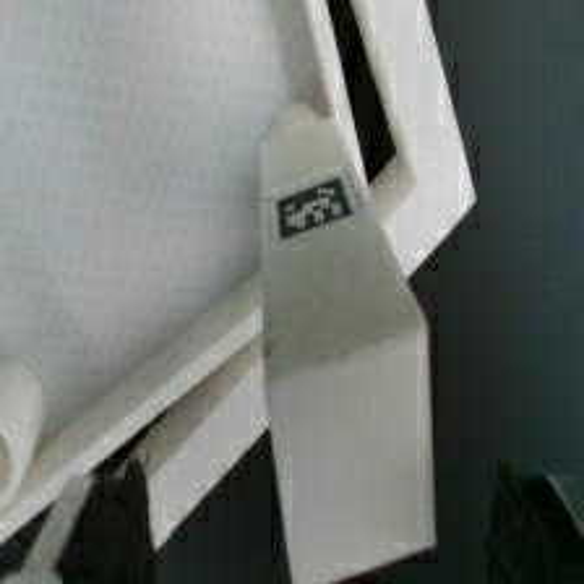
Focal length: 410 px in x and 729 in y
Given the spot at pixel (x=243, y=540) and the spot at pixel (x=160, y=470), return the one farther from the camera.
spot at pixel (x=243, y=540)
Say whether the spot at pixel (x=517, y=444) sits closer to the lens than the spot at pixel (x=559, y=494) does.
no
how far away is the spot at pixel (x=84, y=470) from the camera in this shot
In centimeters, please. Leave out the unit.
19.6
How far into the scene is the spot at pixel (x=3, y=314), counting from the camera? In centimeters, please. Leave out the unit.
20.2
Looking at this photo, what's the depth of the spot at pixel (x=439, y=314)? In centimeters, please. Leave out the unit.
22.3
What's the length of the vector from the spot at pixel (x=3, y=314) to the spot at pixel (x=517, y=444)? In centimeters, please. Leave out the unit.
28.4
